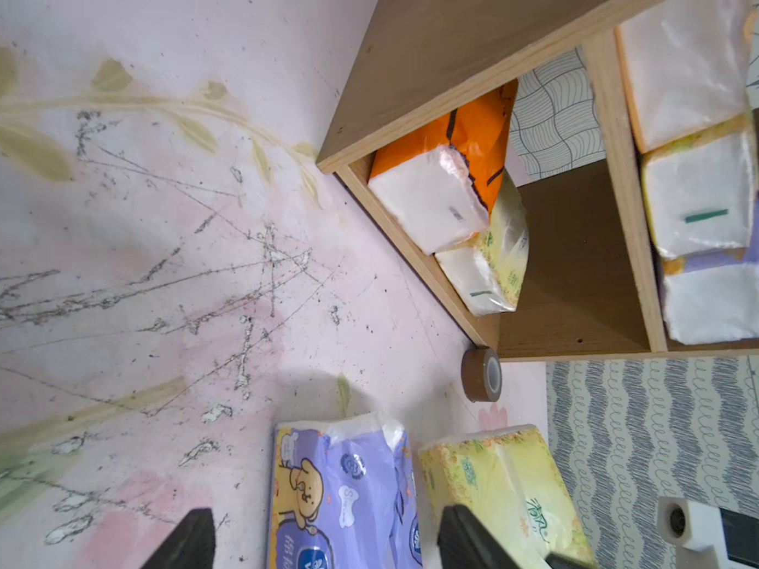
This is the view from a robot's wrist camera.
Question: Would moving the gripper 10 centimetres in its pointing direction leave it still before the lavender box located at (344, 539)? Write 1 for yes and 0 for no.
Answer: 0

